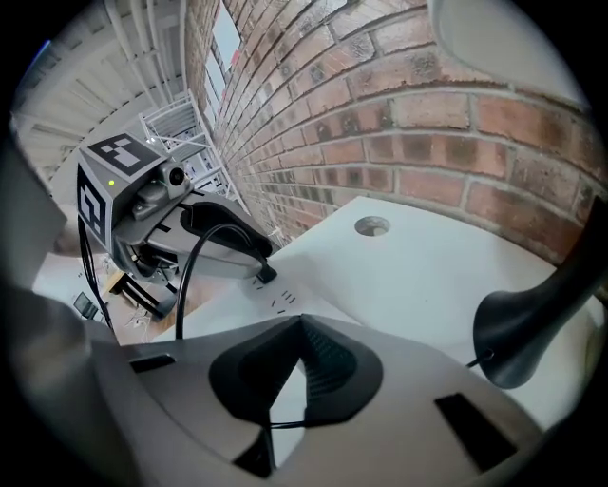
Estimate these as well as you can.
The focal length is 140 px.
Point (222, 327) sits 15cm from the camera.
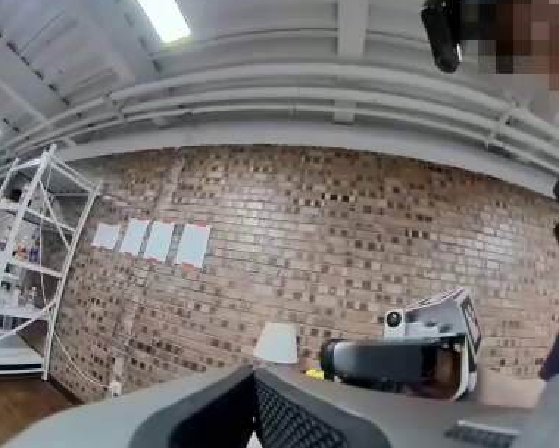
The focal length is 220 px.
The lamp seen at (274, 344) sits 91cm from the camera.
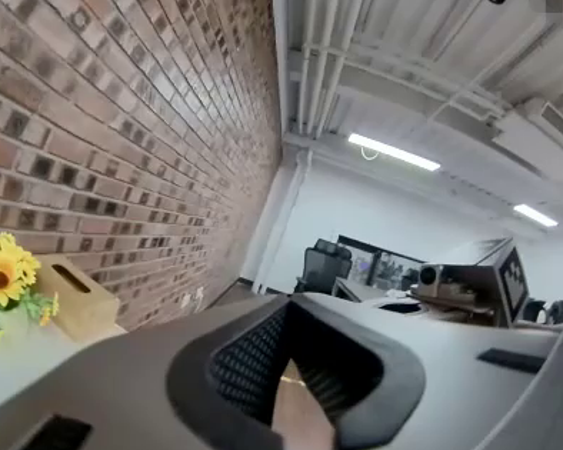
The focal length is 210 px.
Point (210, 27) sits 59cm from the camera.
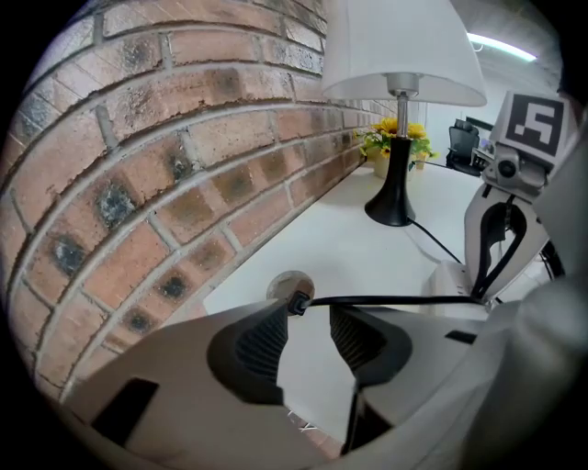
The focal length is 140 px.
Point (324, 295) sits 15cm from the camera.
